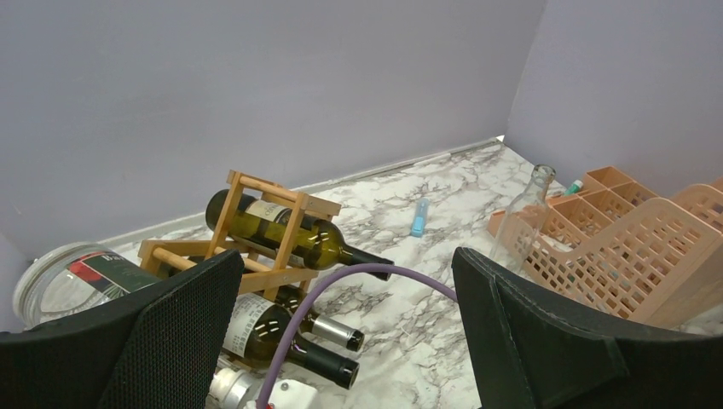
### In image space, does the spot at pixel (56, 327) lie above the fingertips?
No.

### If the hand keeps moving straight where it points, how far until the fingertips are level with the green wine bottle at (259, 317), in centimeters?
8.9 centimeters.

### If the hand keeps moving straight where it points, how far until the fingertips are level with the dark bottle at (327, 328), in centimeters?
11.9 centimeters.

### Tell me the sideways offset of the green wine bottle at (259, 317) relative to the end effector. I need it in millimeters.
Left 108 millimeters.

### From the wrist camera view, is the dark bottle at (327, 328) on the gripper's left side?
Yes.

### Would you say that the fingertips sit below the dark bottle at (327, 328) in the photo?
No.

